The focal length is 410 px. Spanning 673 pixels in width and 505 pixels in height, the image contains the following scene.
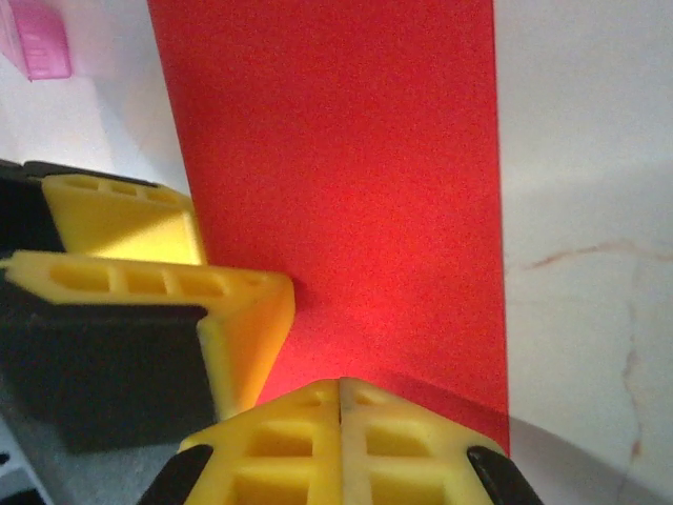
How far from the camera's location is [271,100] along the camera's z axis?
0.10 meters

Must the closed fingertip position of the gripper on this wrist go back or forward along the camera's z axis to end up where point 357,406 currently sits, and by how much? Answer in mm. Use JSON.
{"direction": "back", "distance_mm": 17}

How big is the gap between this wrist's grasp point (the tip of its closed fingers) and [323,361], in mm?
30

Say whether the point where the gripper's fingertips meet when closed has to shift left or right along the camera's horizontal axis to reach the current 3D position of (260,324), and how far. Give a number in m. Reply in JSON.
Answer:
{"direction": "left", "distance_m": 0.019}

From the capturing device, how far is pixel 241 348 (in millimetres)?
89

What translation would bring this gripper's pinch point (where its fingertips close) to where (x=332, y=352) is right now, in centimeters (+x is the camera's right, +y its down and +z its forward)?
(-0.2, -0.5, 2.6)

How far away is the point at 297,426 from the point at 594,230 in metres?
0.06

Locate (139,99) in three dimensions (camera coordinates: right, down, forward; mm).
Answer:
(-85, -67, 180)

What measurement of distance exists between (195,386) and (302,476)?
35 millimetres

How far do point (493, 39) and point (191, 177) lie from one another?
9.7 cm

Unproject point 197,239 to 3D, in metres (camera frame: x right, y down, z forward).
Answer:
(-0.048, -0.005, 0.146)

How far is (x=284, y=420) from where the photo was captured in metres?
0.07

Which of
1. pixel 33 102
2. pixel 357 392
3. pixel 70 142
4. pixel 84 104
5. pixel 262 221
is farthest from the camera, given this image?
pixel 33 102

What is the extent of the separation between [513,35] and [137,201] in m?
0.12

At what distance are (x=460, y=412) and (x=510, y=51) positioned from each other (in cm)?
7.5

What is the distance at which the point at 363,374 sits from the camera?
0.11 m

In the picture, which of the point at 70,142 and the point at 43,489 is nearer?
the point at 43,489

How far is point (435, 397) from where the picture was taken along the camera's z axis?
9.8 centimetres

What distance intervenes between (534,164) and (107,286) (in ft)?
0.28

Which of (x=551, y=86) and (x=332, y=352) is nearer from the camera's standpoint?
(x=551, y=86)

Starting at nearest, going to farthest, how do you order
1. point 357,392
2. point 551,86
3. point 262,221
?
point 551,86 → point 357,392 → point 262,221

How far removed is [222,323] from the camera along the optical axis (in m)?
0.08

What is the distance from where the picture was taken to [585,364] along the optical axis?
0.07 metres

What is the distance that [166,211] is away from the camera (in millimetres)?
138

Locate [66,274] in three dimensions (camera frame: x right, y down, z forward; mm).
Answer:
(-53, 4, 82)

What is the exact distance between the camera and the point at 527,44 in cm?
6.3

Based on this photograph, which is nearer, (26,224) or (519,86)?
(519,86)
